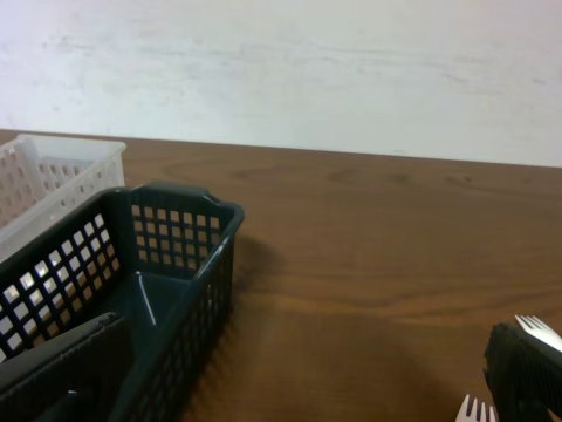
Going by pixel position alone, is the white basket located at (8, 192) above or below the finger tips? above
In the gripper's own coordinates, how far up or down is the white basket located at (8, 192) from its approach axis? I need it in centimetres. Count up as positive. -7.4
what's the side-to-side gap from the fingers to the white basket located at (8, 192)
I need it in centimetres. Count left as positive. 30.6
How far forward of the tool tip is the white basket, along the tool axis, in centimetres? 28.4
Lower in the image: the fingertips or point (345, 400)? point (345, 400)
